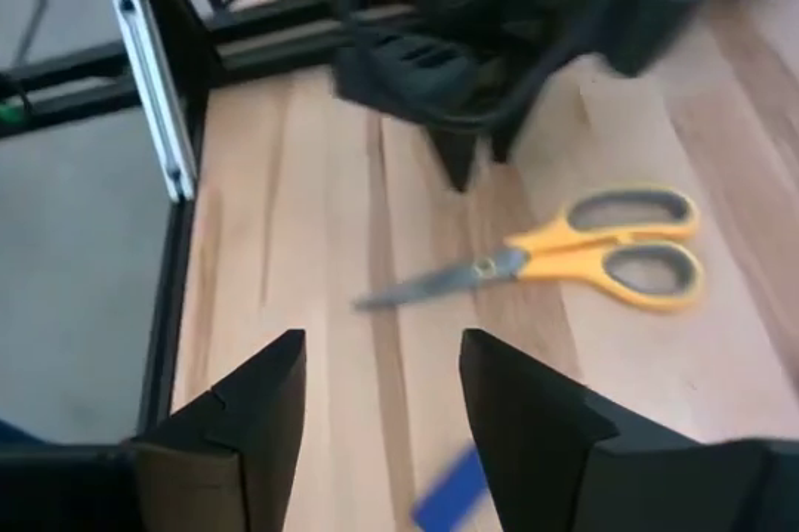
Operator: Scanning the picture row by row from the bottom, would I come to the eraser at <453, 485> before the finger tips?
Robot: yes
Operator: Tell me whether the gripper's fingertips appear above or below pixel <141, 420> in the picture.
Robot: above
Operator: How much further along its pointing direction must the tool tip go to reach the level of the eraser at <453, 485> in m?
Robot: 0.086
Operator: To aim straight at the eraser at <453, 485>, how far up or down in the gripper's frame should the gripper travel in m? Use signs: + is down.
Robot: 0.125
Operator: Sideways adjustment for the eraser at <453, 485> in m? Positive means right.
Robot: 0.047
